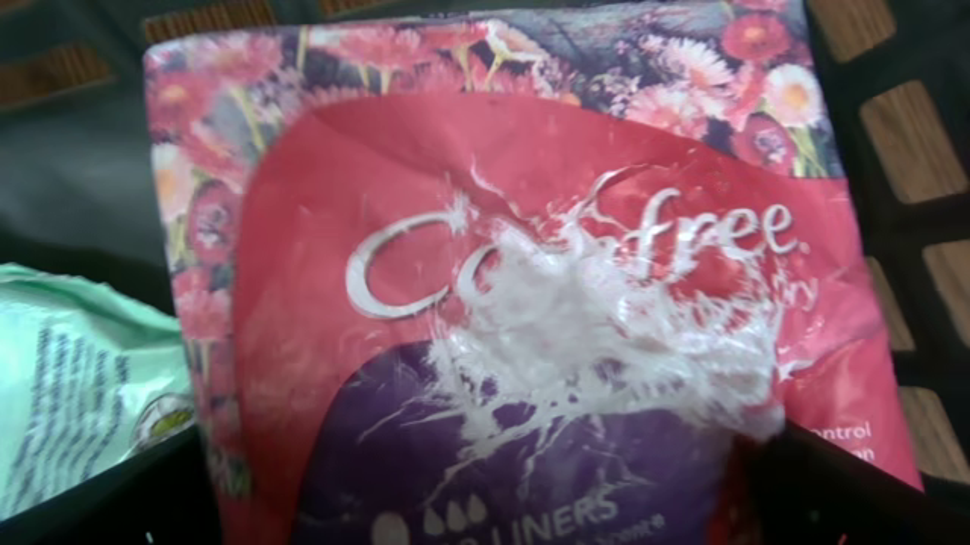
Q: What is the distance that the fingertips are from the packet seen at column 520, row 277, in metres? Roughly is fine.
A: approximately 0.04 metres
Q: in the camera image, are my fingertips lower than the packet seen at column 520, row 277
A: yes
